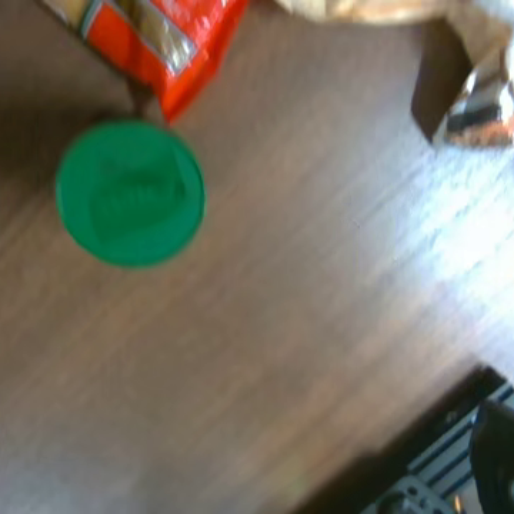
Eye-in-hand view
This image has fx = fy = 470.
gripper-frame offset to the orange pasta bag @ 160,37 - 4 cm left, 7 cm up, 18 cm forward
